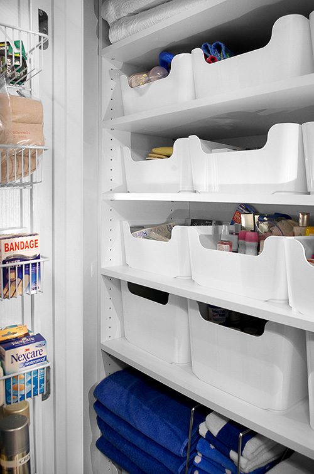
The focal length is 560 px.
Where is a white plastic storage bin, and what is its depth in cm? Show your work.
Position in the image: (250, 360)
Endpoints: (191, 338), (306, 383)
Size in pixels = √((306 - 191)² + (383 - 338)²) = 123 px
Physical size ≈ 23.4 cm
Depth = focal length × physical size / size in pixels = 560 × 23.4 / 123 = 106.5 cm
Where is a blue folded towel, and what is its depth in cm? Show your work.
Position in the image: (150, 407)
Endpoints: (103, 379), (196, 437)
Size in pixels = √((196 - 103)² + (437 - 379)²) = 110 px
Physical size ≈ 24.2 cm
Depth = focal length × physical size / size in pixels = 560 × 24.2 / 110 = 123.2 cm
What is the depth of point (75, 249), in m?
1.080
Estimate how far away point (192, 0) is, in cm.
109.6
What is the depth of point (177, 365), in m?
1.224
